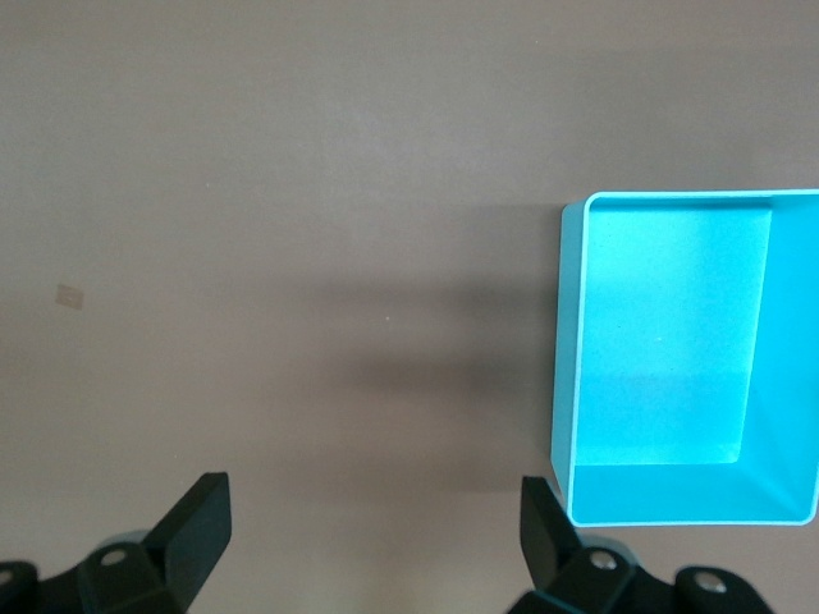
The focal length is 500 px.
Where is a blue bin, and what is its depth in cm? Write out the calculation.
Pixel: (686, 374)
Edges: (685, 193), (685, 523)
Size in pixels = 523 - 193 = 330 px
Physical size ≈ 33.1 cm
Distance from the camera = focal length * physical size / size in pixels = 500 * 33.1 / 330 = 50.2 cm
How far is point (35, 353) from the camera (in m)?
0.561
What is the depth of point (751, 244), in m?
0.524
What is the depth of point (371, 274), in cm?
53.8
